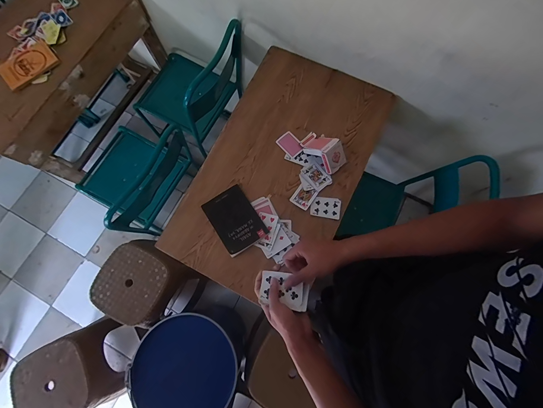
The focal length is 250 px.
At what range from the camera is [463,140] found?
91.7 centimetres

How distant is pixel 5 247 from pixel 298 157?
1805mm

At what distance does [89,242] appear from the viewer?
1.493m

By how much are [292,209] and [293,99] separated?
383 millimetres

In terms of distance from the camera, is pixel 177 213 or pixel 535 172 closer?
pixel 177 213

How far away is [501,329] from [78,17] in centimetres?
149.8

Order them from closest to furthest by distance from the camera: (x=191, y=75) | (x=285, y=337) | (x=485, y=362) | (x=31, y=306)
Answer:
(x=485, y=362) → (x=285, y=337) → (x=191, y=75) → (x=31, y=306)

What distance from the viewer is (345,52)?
2.731 ft

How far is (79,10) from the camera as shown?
3.296ft

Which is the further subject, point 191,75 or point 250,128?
point 191,75

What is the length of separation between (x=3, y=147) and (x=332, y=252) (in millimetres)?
1140

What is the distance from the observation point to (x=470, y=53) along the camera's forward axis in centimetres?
64.6

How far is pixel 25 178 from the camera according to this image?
5.313 feet

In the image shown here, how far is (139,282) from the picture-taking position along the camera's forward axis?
969 millimetres

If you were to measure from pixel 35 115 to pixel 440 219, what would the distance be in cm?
124.3

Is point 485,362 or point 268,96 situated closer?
point 485,362

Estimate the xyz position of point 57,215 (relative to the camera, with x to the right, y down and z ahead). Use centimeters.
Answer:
(-127.5, 7.0, 150.2)

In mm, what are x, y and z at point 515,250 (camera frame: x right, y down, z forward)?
(331, 63, 343)

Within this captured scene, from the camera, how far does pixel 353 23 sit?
73.5cm

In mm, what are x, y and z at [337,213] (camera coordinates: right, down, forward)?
(203, 28, 779)

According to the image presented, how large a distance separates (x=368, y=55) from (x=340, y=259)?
2.319 ft

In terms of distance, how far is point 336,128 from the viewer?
0.841m

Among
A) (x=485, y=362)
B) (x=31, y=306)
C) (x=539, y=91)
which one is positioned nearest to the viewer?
(x=485, y=362)
